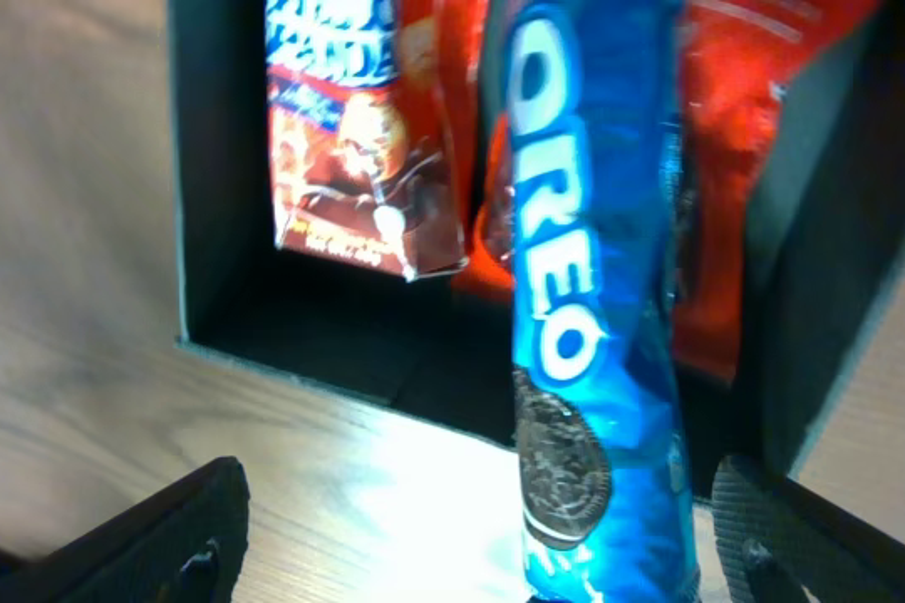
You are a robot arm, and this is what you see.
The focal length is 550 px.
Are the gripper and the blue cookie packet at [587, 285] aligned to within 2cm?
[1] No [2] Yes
[1] No
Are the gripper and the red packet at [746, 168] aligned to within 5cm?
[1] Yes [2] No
[2] No
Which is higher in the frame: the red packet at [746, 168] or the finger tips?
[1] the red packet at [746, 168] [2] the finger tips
[1] the red packet at [746, 168]
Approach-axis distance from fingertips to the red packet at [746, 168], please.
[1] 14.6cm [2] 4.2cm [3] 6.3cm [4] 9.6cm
[4] 9.6cm
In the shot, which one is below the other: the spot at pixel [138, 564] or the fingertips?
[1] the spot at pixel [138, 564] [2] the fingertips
[1] the spot at pixel [138, 564]
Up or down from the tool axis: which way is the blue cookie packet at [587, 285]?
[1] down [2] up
[2] up
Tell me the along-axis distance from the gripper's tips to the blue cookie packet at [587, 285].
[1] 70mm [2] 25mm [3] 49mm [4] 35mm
[4] 35mm
